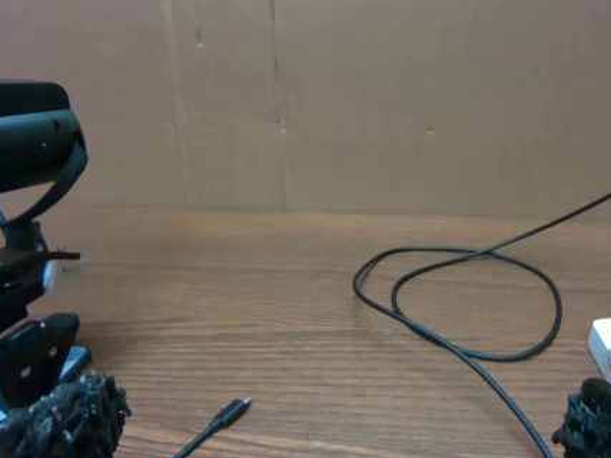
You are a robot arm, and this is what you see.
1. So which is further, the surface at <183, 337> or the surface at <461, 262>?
The surface at <461, 262> is farther.
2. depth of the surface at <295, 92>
It's about 58.9 centimeters away.
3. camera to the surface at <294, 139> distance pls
The depth is 61.5 centimeters.
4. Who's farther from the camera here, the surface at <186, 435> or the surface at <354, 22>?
The surface at <354, 22> sits farther back.
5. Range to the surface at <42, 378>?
Approximately 32.1 centimeters.
